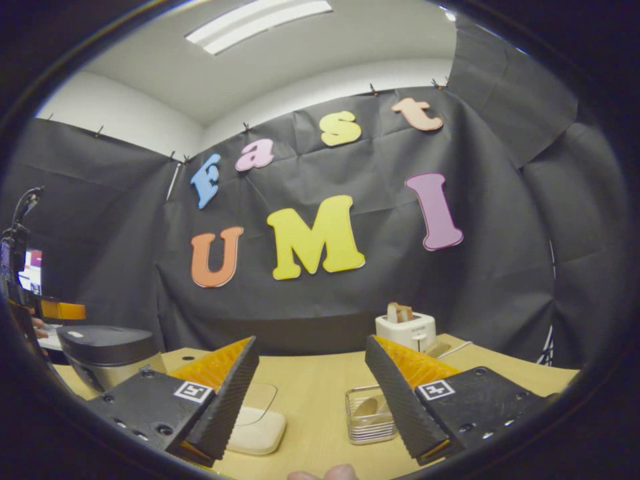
Prompt: Guess how far the table at pixel (311,379) is from the lens.
a. 34 cm
b. 23 cm
c. 51 cm
Response: c. 51 cm

Prompt: distance camera point (395,133)
a. 155 cm
b. 84 cm
Response: b. 84 cm

Prompt: How far off is point (318,107) from whoever took this picture?
a. 106 cm
b. 63 cm
Response: a. 106 cm

Prompt: How far into the scene is point (311,370), counting from the camera?
a. 58 cm
b. 28 cm
Response: a. 58 cm

Prompt: What's the camera depth reading for point (393,109)?
a. 89 cm
b. 144 cm
Response: a. 89 cm

